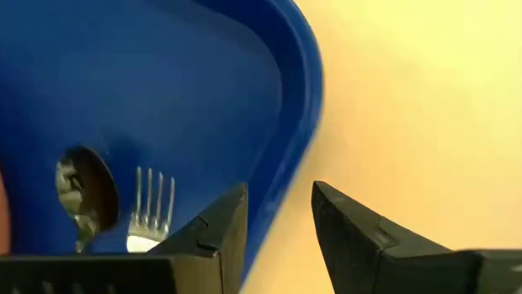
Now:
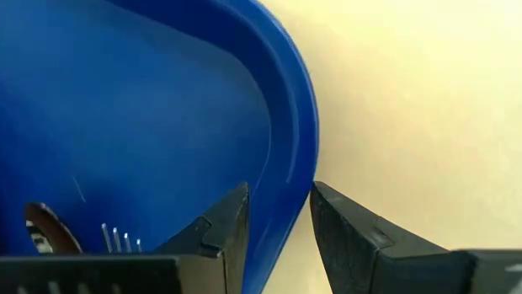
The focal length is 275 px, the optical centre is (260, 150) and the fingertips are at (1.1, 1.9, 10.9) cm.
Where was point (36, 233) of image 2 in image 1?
[76, 179]
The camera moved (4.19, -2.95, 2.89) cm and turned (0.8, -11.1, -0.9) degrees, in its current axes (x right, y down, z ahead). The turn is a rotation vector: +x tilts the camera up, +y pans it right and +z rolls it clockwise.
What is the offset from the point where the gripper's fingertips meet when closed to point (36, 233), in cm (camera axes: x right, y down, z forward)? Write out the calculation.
Match in image 1: (76, 179)
Lens distortion: small
With the camera's turn undone = (76, 179) rotated by (-0.8, 11.1, 0.9) degrees = (144, 178)
Parallax in x = 144 − 36 = 108 px
Pixels from centre = 144 − 260 = -116 px
Depth = (focal length × move right − pixels from centre × move ahead) ÷ parallax = (275 × 4.19 − (-116) × 2.89) ÷ 108 = (1152.25 − (-335.24)) ÷ 108 = 1487.49 ÷ 108 = 13.8 cm
Right of the camera ≈ -11.5 cm
Down from the camera ≈ 4.2 cm
From the fingertips = (right, down, depth) − fingertips = (-11.5, 4.2, 13.8) − (1.1, 1.9, 10.9) = (-12.6, 2.3, 2.9) cm
Would closing now pinch that exact spot? no
